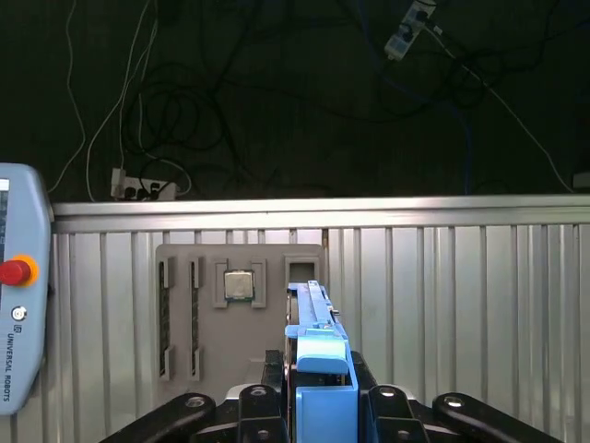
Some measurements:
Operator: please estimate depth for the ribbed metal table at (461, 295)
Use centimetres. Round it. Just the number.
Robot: 46
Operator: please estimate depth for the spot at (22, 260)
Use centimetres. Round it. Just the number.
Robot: 41
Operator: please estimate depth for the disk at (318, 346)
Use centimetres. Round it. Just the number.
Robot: 13
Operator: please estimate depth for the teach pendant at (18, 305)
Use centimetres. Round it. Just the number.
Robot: 42
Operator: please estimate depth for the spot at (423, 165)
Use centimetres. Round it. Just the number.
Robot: 128
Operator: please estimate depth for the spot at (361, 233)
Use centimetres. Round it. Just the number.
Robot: 45
